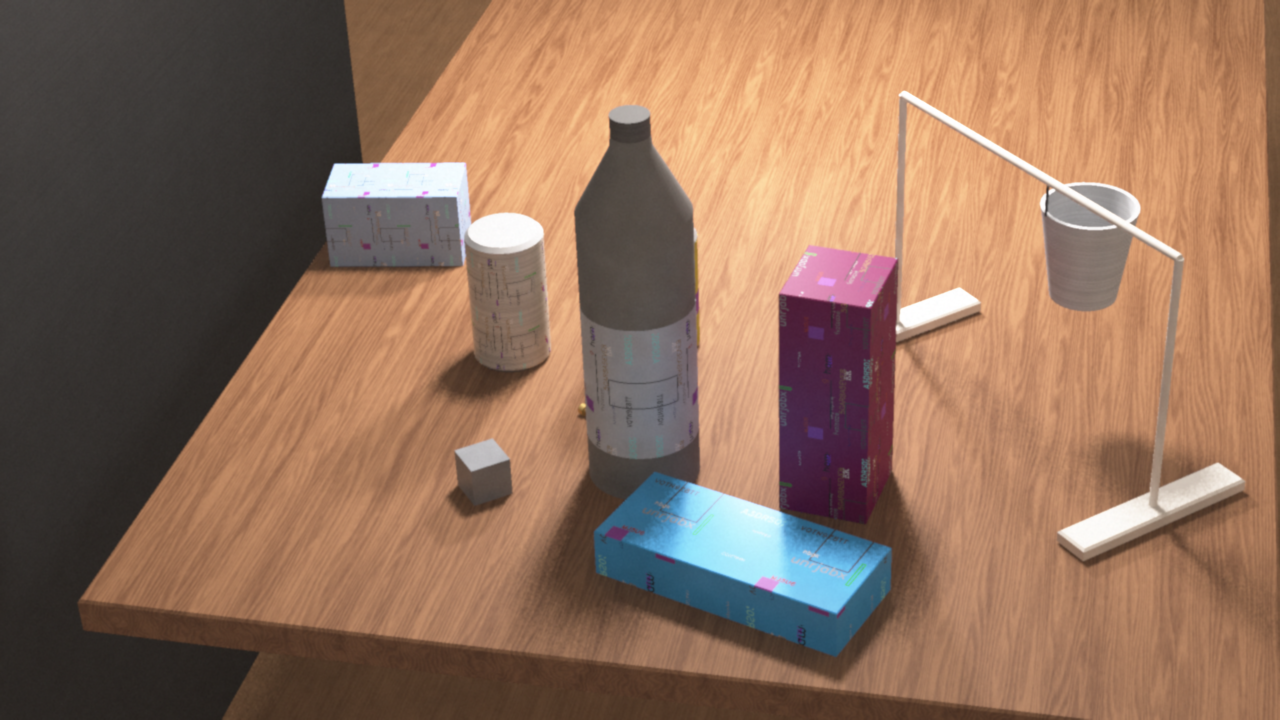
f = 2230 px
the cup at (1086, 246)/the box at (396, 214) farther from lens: the box
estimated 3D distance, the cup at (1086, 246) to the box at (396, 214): 2 feet
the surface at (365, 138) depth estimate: 13 feet
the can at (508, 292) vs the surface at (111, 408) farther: the surface at (111, 408)
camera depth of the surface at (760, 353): 6 feet
